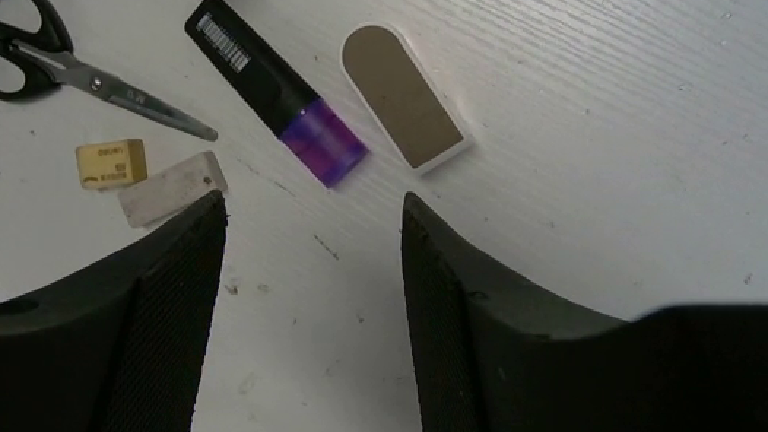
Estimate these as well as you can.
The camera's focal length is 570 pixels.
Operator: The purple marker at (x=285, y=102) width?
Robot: Side to side, the width of the purple marker at (x=285, y=102) is about 2.6 cm.
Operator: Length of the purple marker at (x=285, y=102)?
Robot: The longest measurement of the purple marker at (x=285, y=102) is around 10.5 cm.
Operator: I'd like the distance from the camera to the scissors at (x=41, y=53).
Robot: The scissors at (x=41, y=53) sits 30.5 cm from the camera.
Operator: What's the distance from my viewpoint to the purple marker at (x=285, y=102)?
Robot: The purple marker at (x=285, y=102) is at a depth of 25.7 cm.
